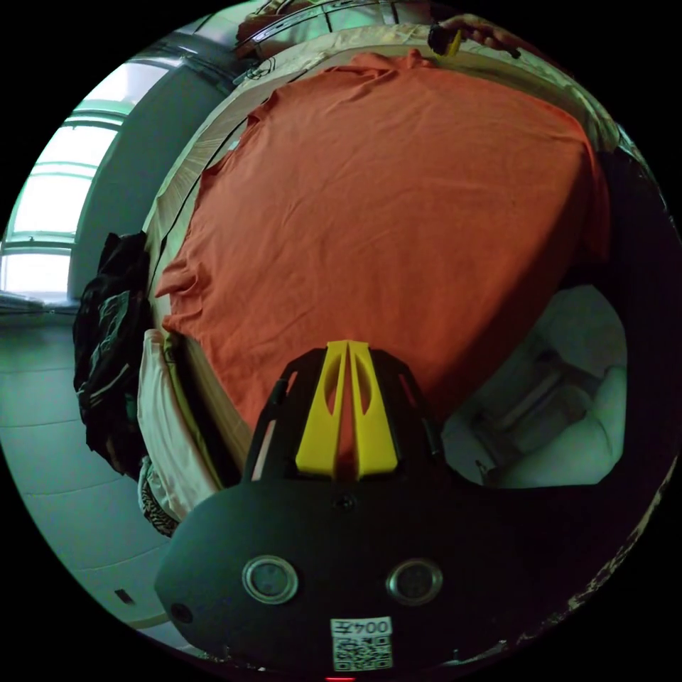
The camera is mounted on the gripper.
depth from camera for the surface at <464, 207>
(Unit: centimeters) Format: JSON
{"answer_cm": 16.3}
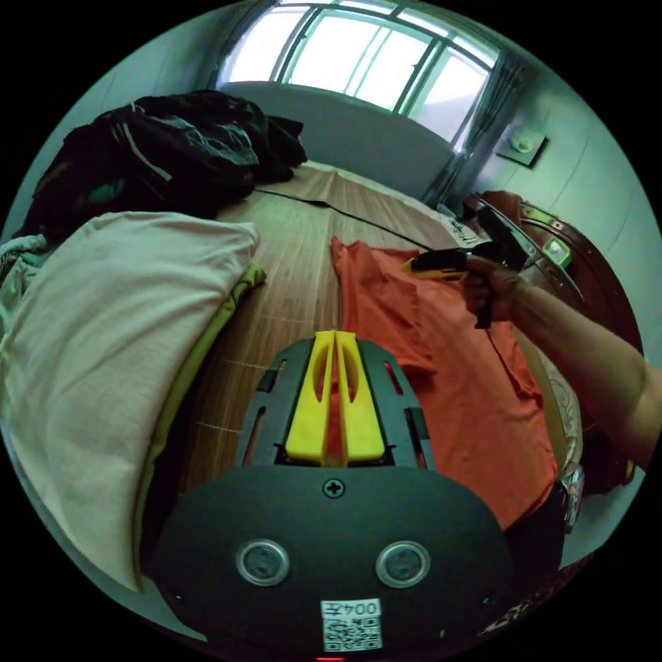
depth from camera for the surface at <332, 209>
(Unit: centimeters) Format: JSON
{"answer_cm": 62.7}
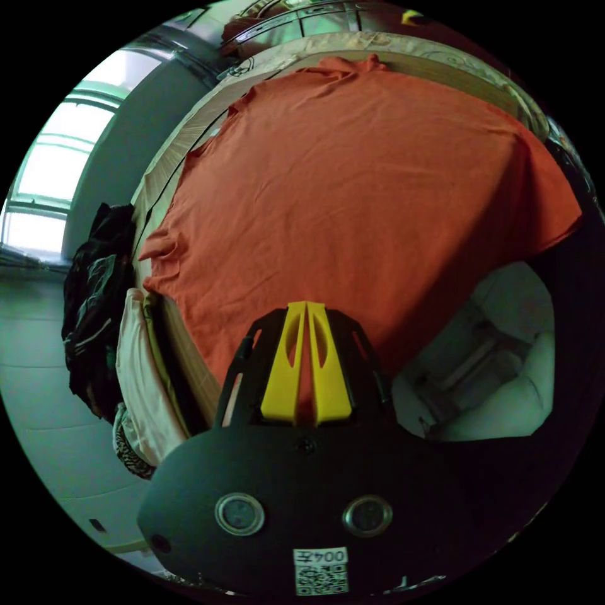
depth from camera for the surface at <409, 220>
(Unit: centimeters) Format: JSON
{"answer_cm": 17.6}
